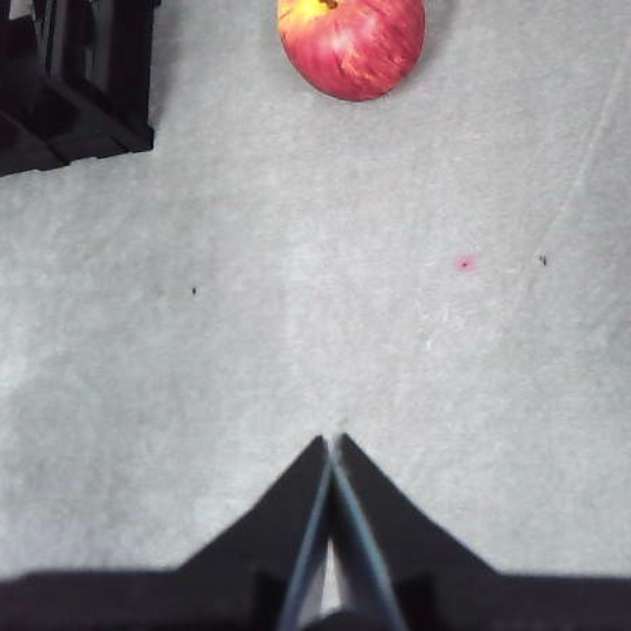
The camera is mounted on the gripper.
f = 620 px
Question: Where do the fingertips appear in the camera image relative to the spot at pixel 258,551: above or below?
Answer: above

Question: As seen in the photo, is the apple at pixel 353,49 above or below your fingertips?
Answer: above

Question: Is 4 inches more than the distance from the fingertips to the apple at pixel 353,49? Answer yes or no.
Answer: no

